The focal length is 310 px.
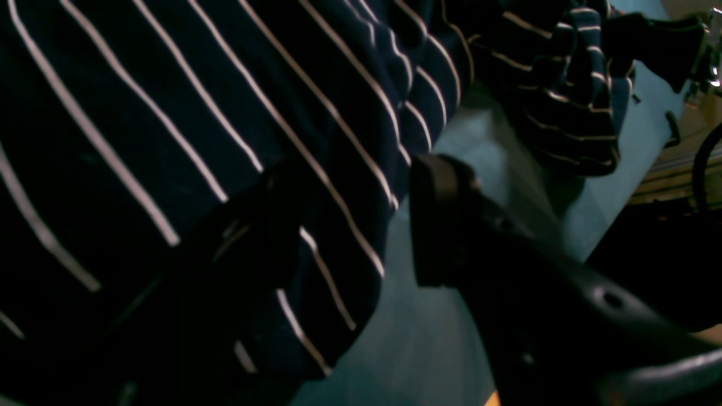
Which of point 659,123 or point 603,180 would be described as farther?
point 659,123

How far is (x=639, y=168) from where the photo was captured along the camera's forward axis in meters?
0.42

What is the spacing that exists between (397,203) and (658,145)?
1.738 ft

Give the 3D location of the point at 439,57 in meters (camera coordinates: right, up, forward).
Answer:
(0.055, 0.113, 0.232)

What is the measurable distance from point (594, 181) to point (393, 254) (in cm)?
29.5

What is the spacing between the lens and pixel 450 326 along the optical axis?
0.21 meters

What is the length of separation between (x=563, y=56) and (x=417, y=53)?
150 millimetres

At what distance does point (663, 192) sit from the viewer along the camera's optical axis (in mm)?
712

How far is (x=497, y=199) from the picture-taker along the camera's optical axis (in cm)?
26.7

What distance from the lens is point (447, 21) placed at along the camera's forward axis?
0.826ft

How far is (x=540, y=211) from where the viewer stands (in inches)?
11.51

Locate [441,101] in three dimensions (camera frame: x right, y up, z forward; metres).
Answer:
(0.055, 0.079, 0.229)

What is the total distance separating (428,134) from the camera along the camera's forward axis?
21.8cm

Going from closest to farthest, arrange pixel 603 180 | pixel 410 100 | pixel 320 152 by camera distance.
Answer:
pixel 320 152, pixel 410 100, pixel 603 180

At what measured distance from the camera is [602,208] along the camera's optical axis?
35.1 centimetres

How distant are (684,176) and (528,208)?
67.7 cm

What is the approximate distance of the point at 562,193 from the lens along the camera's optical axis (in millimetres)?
318

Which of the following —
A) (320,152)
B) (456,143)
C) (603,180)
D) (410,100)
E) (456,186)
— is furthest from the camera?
(603,180)

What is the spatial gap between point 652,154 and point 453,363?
0.48 m

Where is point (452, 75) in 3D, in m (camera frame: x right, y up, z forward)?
(0.067, 0.103, 0.240)

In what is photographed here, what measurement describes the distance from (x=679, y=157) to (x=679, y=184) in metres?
0.07

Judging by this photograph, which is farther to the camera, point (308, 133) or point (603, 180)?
point (603, 180)

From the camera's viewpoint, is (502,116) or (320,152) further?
(502,116)
